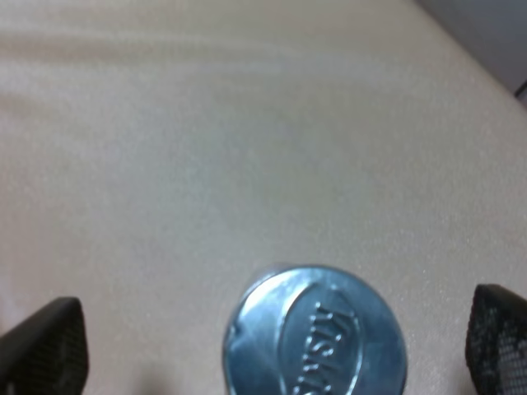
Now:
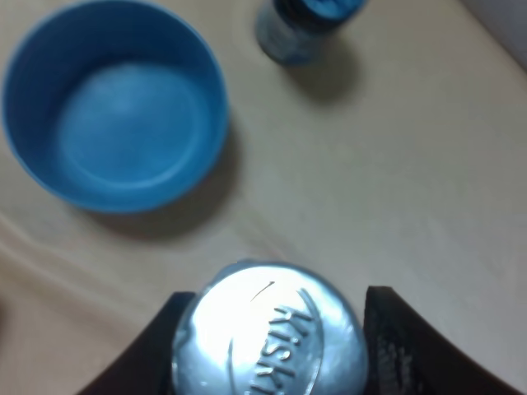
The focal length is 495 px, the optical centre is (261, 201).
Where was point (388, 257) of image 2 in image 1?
out of view
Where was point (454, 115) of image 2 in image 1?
out of view
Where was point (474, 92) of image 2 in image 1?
out of view
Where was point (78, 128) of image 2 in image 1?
out of view
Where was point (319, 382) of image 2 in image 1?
moved
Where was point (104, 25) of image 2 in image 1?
out of view
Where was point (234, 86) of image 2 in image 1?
out of view
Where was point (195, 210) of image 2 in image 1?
out of view
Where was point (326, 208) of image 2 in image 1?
out of view
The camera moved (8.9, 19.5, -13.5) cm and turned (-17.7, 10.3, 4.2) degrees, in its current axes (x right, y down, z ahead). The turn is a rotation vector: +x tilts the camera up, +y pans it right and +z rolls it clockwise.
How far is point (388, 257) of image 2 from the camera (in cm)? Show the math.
Match in image 1: out of view, so can't triangulate
Estimated depth ≈ 33.7 cm
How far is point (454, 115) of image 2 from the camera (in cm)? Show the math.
Match in image 1: out of view, so can't triangulate
Estimated depth ≈ 34.7 cm
